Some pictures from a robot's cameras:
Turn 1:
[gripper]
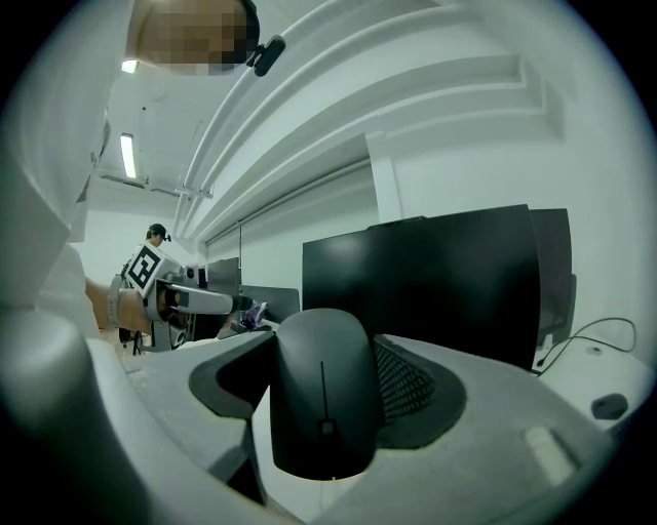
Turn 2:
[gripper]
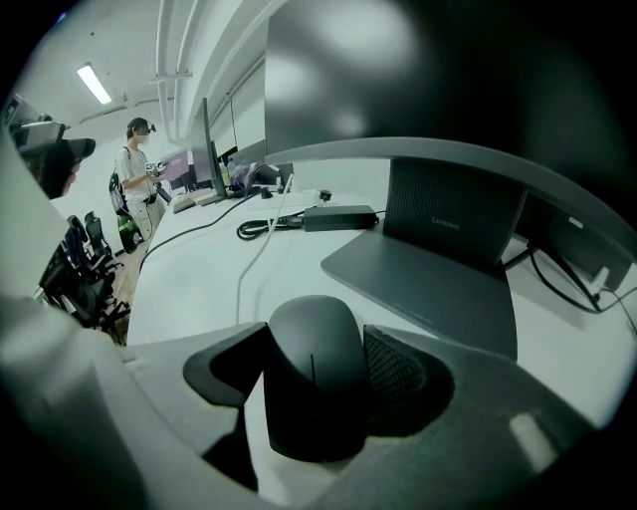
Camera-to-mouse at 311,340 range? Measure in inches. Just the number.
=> 3.1
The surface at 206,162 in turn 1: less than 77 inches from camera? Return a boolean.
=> True
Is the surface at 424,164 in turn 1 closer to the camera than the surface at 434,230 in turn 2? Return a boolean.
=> False
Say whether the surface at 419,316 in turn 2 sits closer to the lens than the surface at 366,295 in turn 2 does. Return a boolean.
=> True
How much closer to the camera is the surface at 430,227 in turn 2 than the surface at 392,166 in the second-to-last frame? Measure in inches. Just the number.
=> 18.0
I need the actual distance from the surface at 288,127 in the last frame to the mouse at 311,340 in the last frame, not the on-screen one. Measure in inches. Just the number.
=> 9.7
